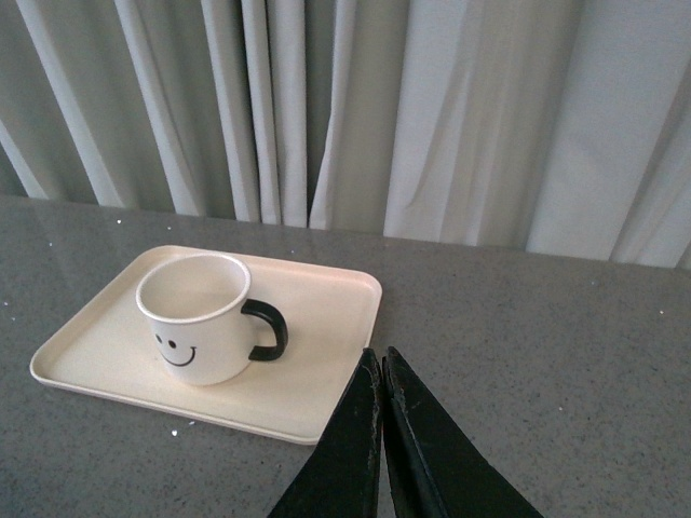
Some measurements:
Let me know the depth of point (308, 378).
39.6 cm.

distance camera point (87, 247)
59.1 cm.

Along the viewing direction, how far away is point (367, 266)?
55.1 cm.

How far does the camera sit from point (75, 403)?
37.4 cm.

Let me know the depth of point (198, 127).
59.8 cm.

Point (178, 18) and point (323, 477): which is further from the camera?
Point (178, 18).

